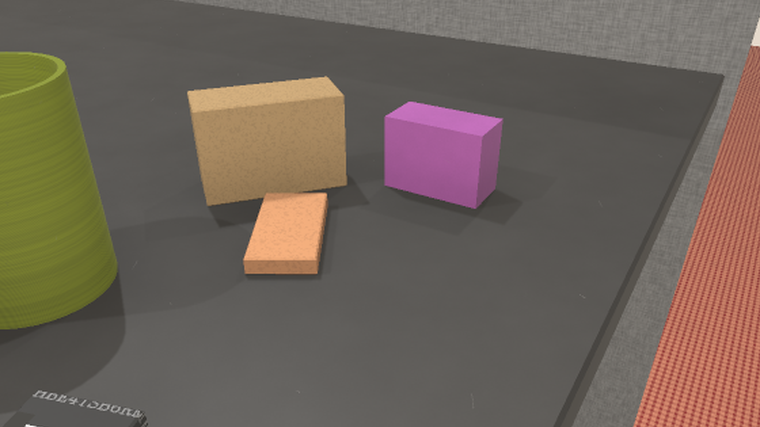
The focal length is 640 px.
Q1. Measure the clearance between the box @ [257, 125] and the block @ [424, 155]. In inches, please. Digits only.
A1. 0.9

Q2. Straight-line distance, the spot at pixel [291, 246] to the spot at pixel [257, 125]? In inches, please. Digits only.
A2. 3.1

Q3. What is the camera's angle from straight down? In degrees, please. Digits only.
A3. 61

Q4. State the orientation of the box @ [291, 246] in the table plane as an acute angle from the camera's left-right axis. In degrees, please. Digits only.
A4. 90

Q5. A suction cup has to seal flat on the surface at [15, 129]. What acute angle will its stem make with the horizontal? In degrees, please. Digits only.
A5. 0

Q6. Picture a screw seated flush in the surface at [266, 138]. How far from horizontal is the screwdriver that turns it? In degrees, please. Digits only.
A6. 0

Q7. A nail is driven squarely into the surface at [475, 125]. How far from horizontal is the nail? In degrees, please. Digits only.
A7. 90

